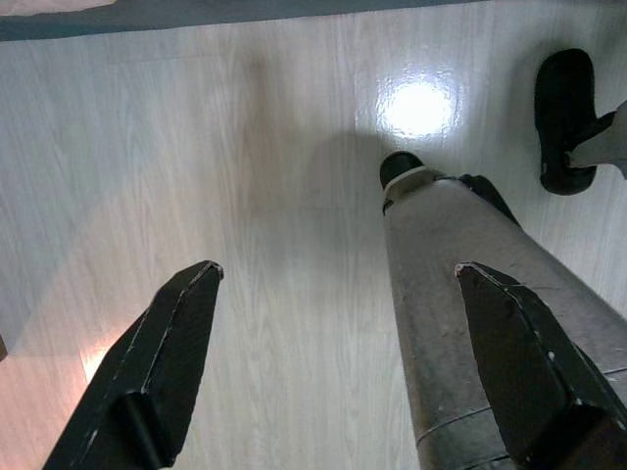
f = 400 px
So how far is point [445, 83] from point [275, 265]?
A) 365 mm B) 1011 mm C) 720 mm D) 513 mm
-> A) 365 mm
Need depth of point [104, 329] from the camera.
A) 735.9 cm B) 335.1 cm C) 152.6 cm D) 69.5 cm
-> D) 69.5 cm
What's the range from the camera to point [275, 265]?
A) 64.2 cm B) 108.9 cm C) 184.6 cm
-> A) 64.2 cm
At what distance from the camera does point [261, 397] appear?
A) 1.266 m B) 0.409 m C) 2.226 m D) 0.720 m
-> D) 0.720 m
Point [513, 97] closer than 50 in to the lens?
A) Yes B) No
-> A) Yes
